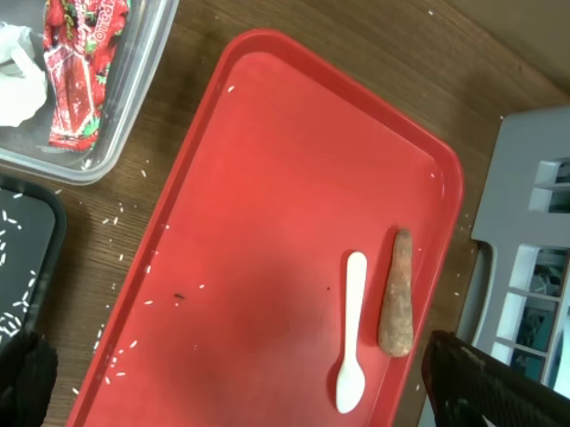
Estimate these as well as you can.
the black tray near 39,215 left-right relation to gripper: Left.
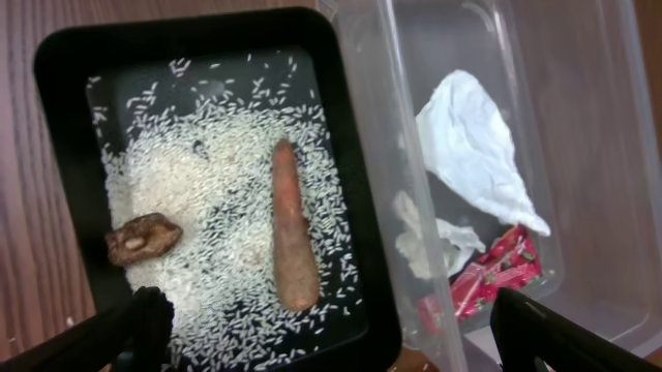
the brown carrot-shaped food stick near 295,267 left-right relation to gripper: Left.
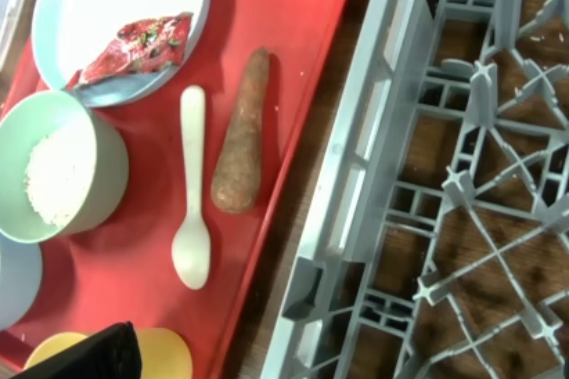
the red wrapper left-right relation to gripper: Left.
